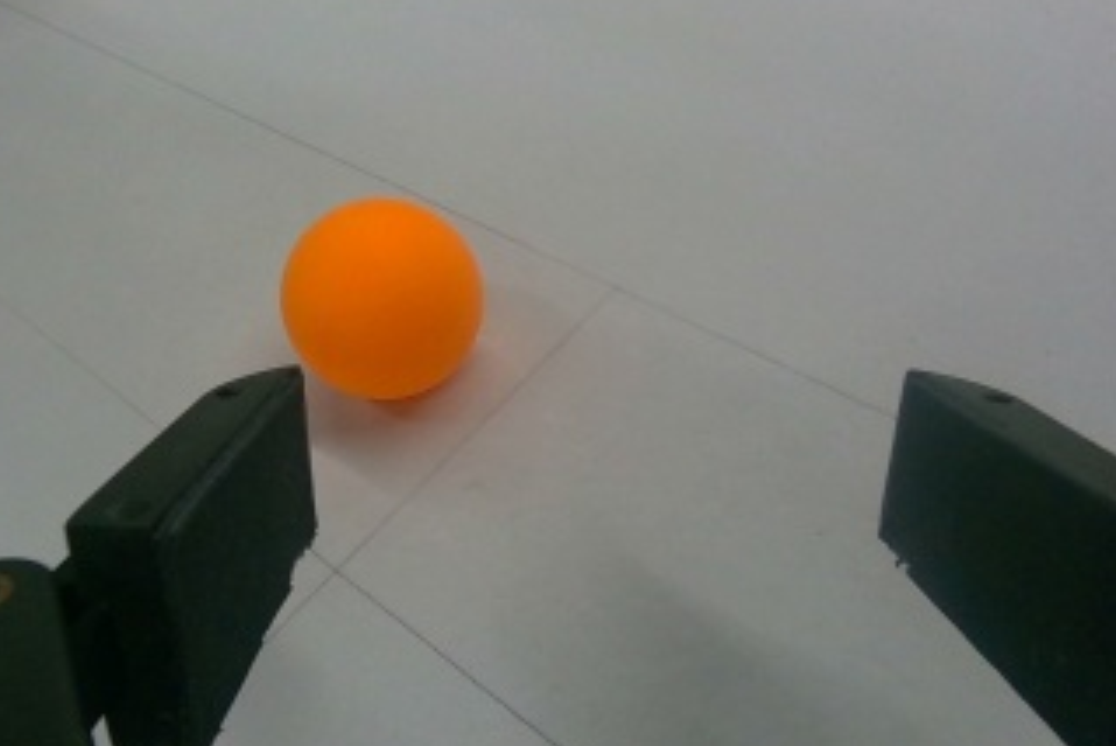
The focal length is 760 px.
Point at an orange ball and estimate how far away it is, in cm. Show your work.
Position in the image: (383, 278)
Endpoints: (281, 299), (481, 299)
Span in pixels = 481 − 281 = 200 px
True span ≈ 3.8 cm
Depth = focal length × true span / span in pixels = 760 × 3.8 / 200 = 14.4 cm
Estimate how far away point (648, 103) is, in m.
0.239
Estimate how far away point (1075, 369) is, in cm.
16.4
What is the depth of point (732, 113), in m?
0.234
